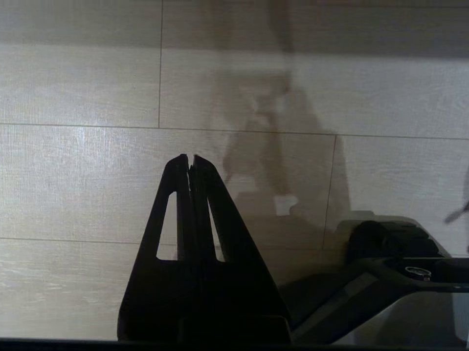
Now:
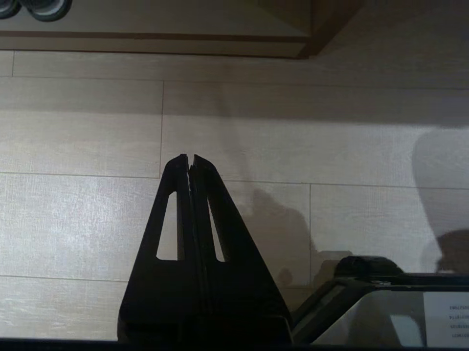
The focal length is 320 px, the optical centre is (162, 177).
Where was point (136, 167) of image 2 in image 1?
[130, 115]
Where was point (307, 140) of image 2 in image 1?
[338, 81]
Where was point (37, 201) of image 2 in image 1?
[17, 156]
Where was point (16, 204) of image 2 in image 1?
out of view
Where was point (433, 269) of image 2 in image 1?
[463, 233]
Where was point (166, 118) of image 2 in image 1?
[166, 53]
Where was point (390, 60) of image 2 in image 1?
out of view
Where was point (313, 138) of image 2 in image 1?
[346, 78]
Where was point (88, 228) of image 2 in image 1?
[77, 186]
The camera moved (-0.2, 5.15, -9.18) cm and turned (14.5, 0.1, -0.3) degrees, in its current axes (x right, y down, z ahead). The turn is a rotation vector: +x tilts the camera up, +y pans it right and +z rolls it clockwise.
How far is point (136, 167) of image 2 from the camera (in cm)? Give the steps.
Same point in image 1: (130, 115)
Lens distortion: small
Without the rotation = (130, 115) rotated by (-14.5, -0.1, 0.3) degrees = (130, 197)
Shift in y = 197 - 167 = 30 px
Pixels from centre = 197 - 177 = 20 px
Depth = (focal length * move down - pixels from centre * move ahead) / shift = (320 * 5.15 - 20 * (-9.18)) / 30 = (1648 - (-183.6)) / 30 = 1831.6 / 30 = 61.1 cm
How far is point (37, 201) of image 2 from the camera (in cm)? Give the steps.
Same point in image 1: (17, 156)
Lens distortion: small
Without the rotation = (17, 156) rotated by (-14.5, -0.1, 0.3) degrees = (14, 237)
Shift in y = 237 - 201 = 36 px
Pixels from centre = 237 - 177 = 60 px
Depth = (focal length * move down - pixels from centre * move ahead) / shift = (320 * 5.15 - 60 * (-9.18)) / 36 = (1648 - (-550.8)) / 36 = 2198.8 / 36 = 61.1 cm
